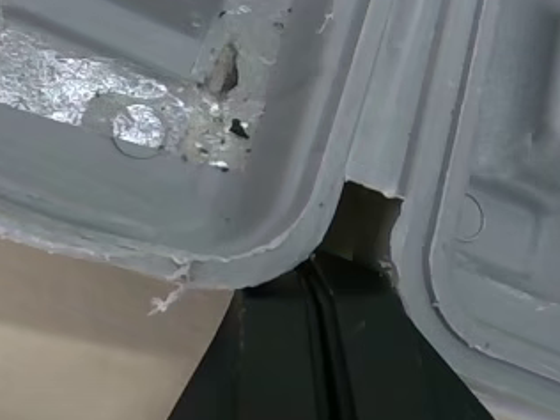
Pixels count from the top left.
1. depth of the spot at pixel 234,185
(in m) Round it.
0.10 meters.
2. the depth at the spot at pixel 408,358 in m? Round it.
0.07 meters.
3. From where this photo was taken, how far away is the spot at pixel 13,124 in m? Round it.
0.09 meters.
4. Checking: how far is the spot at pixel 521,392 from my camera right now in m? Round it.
0.09 meters.
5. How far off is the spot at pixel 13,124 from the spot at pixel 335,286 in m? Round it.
0.05 meters.
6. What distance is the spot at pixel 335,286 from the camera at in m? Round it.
0.08 meters.
